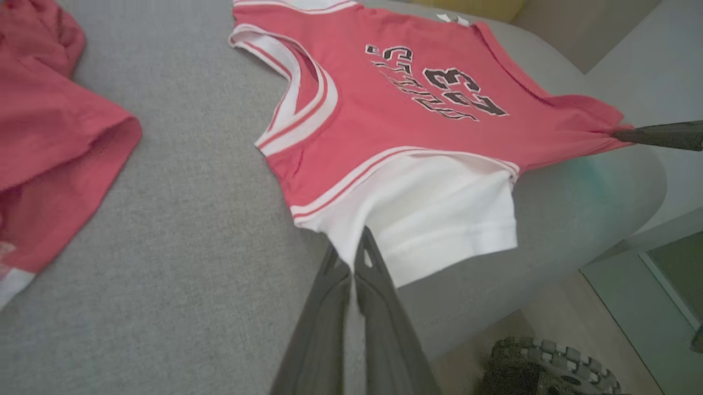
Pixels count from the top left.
By how much does the camera's distance to the surface at (398, 69) exceed its distance to the surface at (484, 196)? approx. 16.3 cm
Quick one: depth of the surface at (302, 74)? approx. 24.3 cm
Could you work out the distance between the surface at (484, 196) and the surface at (302, 74)? approx. 19.4 cm
Check whether the surface at (84, 332) lies at a greater depth than the surface at (572, 197). no
Is the surface at (221, 333) more in the foreground than the surface at (597, 319)? yes
how far is the surface at (597, 319) from the surface at (572, 197) in real life approx. 63.8 cm
From the surface at (84, 332), how far is the surface at (398, 69)? approx. 34.0 cm
